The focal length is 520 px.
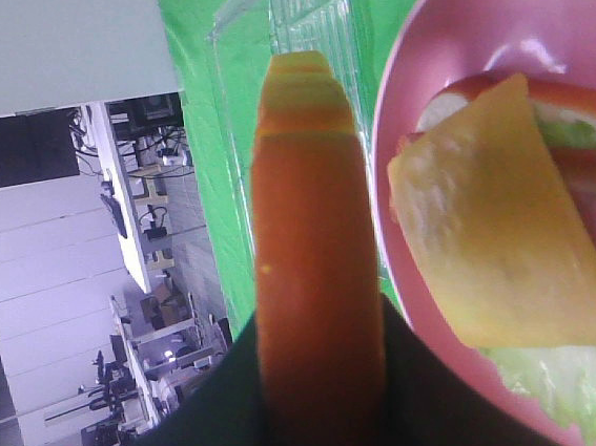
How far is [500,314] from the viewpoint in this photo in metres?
0.188

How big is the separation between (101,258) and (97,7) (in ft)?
10.126

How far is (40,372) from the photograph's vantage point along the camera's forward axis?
3.321 m

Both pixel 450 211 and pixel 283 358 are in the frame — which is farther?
pixel 450 211

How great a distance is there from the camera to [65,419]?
10.690ft

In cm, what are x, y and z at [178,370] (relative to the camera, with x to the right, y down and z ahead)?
(-61.8, 76.3, 278.8)

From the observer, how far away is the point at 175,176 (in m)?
3.613

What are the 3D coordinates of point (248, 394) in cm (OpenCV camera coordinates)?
(-0.7, 2.6, 8.0)

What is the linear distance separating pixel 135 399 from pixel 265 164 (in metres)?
3.305

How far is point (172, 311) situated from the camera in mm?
3542

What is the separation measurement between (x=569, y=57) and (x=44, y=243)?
3621 millimetres

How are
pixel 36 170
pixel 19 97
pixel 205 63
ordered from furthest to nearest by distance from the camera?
pixel 36 170 > pixel 19 97 > pixel 205 63

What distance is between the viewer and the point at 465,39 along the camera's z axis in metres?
0.209

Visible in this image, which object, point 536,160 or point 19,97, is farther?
point 19,97

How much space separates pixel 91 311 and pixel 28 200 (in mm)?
797

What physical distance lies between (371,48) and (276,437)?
10.00 inches

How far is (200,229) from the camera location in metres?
3.135

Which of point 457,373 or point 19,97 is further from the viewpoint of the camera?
point 19,97

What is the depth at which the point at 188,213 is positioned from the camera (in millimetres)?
3491

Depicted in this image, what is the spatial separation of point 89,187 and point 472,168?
3559mm

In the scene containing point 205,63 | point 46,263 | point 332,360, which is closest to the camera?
point 332,360

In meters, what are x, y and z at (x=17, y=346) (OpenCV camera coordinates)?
(-1.694, 0.746, 3.294)

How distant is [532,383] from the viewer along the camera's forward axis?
0.203m
